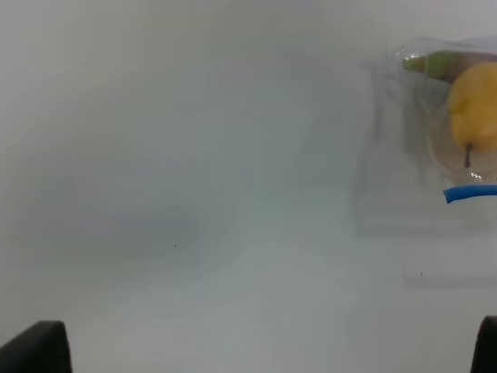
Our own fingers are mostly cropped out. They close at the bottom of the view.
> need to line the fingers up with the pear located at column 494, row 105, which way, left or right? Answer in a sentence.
The pear located at column 494, row 105 is positioned to the gripper's right.
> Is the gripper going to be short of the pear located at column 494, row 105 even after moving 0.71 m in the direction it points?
No.
